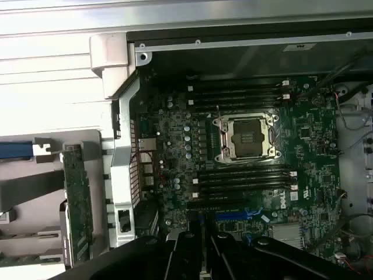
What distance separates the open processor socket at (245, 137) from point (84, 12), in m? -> about 0.328 m
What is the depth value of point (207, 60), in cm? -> about 25.2 cm
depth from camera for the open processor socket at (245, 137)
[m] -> about 0.353 m
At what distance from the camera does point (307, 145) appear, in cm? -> about 35.7 cm
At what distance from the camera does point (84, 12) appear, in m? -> about 0.371 m
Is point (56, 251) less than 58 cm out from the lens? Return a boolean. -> true
